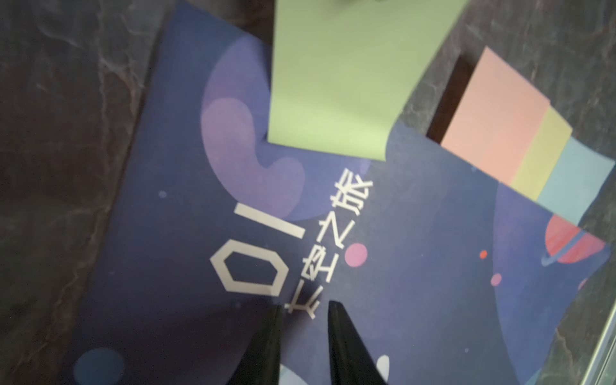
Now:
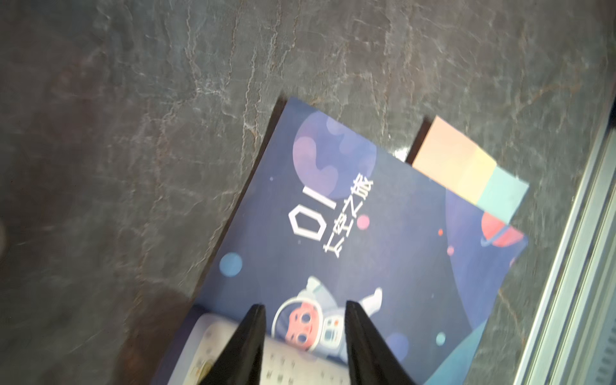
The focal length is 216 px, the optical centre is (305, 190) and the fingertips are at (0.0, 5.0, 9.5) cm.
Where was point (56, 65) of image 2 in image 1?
out of view
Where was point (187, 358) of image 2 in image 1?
out of view
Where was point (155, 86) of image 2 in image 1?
out of view
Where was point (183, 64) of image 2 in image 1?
out of view
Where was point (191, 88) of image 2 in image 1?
out of view
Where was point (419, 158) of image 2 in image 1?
[452, 130]
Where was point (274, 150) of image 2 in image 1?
[159, 131]
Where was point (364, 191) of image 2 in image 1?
[356, 201]
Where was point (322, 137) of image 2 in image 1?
[263, 96]
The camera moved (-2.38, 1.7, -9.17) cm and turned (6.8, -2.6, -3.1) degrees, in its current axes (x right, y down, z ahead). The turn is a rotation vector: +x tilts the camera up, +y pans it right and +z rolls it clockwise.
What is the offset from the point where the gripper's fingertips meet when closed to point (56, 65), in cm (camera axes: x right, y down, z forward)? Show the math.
Match in image 1: out of view, so can't triangulate
Depth by eye ≈ 15.8 cm
Right of the camera ≈ -18.3 cm
Down from the camera ≈ -8.6 cm
From the fingertips = (right, down, depth) - fingertips = (-18.3, -8.6, 15.8) - (0.0, 5.0, 9.5) = (-18.3, -13.6, 6.3) cm
Between the fingers? no
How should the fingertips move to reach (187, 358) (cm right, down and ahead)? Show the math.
Match in image 1: out of view, so can't triangulate
Depth by eye ≈ 15.1 cm
Right of the camera ≈ -8.3 cm
Down from the camera ≈ 11.0 cm
From the fingertips = (right, down, depth) - fingertips = (-8.3, 11.0, 15.1) - (0.0, 5.0, 9.5) = (-8.3, 6.0, 5.6) cm
Between the fingers? no
